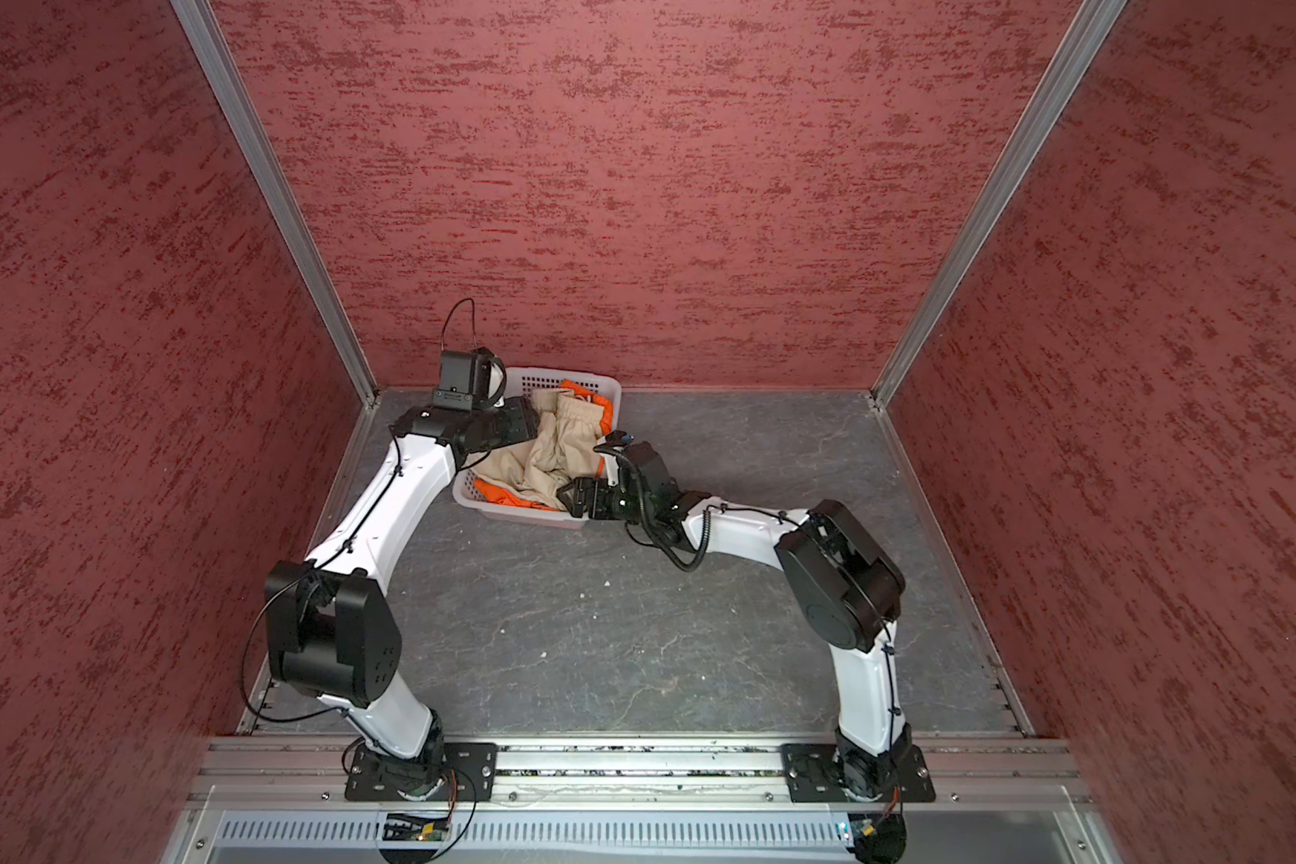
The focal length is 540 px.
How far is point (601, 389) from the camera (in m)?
1.131
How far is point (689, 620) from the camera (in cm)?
90.0
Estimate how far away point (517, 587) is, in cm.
93.4
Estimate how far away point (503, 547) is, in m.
0.982
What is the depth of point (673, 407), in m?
1.221
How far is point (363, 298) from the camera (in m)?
1.091
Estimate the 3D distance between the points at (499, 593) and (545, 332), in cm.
54.5
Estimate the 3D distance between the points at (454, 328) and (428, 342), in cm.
7.7
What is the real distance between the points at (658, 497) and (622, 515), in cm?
9.7
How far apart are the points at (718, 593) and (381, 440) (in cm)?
75.3
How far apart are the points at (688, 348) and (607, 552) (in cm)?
48.4
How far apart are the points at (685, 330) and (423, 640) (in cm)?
77.6
